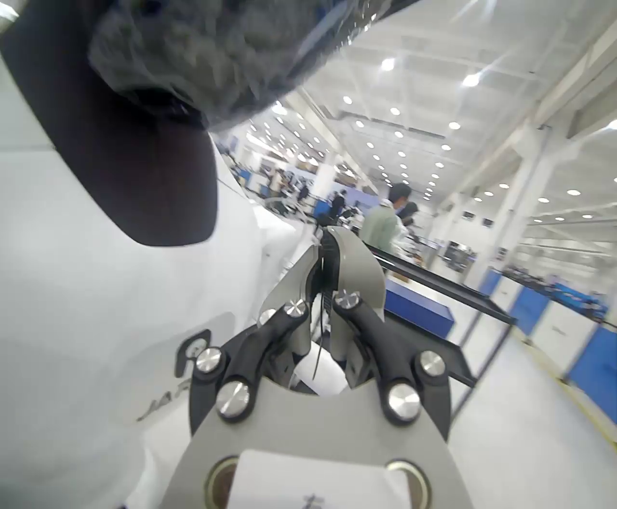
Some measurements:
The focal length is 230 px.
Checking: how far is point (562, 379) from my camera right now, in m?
Looks like 3.114m.
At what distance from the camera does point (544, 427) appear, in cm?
I'd estimate 226.2cm.
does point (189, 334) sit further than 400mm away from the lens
Nope.
